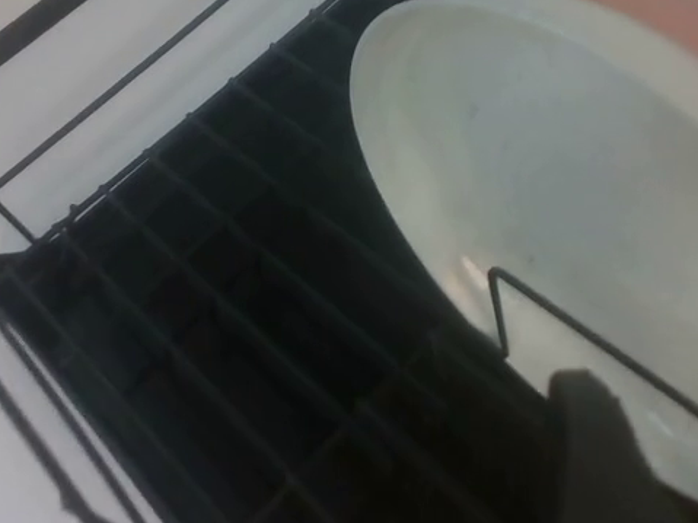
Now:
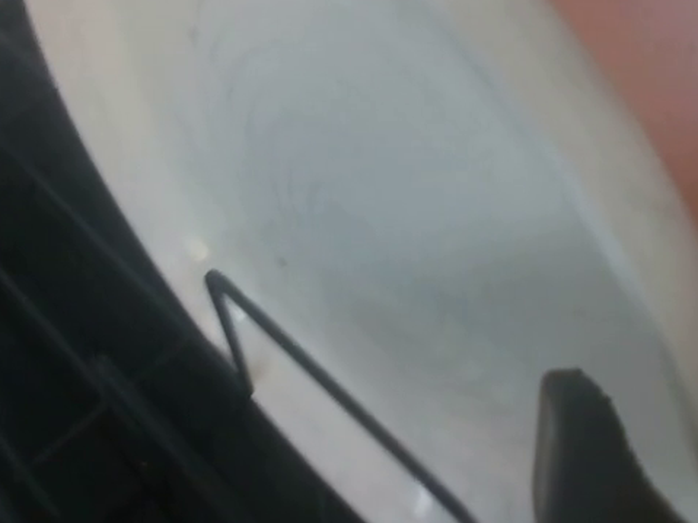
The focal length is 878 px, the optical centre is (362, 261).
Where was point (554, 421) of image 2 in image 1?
on the gripper
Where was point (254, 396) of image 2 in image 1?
[507, 360]
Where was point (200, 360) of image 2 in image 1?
[458, 336]
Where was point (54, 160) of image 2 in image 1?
[319, 192]
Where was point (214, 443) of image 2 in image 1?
[478, 398]
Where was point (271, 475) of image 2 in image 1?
[526, 419]
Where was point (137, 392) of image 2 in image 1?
[413, 363]
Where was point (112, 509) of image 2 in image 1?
[409, 449]
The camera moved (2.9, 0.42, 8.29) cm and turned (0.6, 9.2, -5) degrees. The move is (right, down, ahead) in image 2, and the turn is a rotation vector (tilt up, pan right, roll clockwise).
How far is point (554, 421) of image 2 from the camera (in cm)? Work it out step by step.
In image 1: it moves with the camera, so can't triangulate
Depth by eye ≈ 9.9 cm
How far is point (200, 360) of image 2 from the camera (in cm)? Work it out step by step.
In image 1: (458, 336)
Lens distortion: small
With the camera's turn undone = (458, 336) rotated by (-0.6, -9.2, 5) degrees = (310, 347)
Disparity in x = 310 - 200 = 110 px
Pixels from centre = 310 - 362 = -52 px
Depth = (focal length × move right - pixels from centre × move ahead) / disparity = (878 × 2.9 - (-52) × 8.29) / 110 = (2546.2 - (-431.08)) / 110 = 2977.28 / 110 = 27.1 cm
